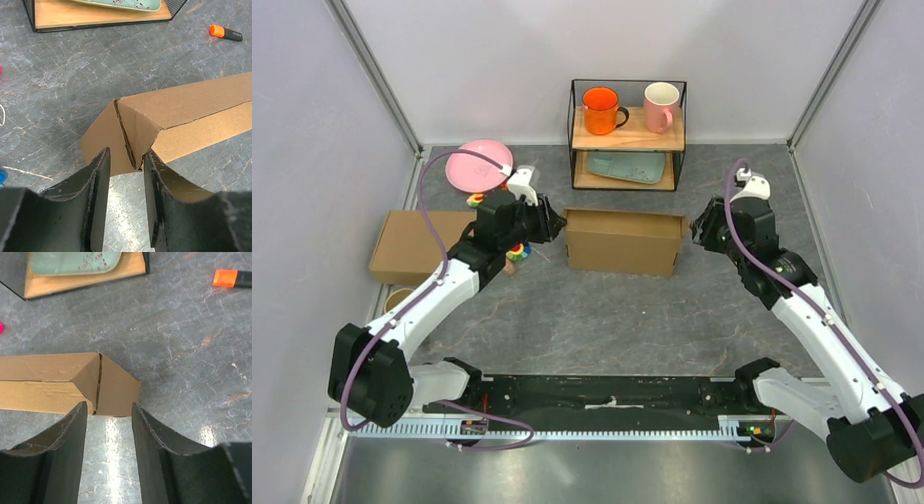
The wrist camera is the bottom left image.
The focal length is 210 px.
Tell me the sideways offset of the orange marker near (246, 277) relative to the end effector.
217 millimeters right
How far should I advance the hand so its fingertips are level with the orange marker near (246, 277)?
247 millimeters
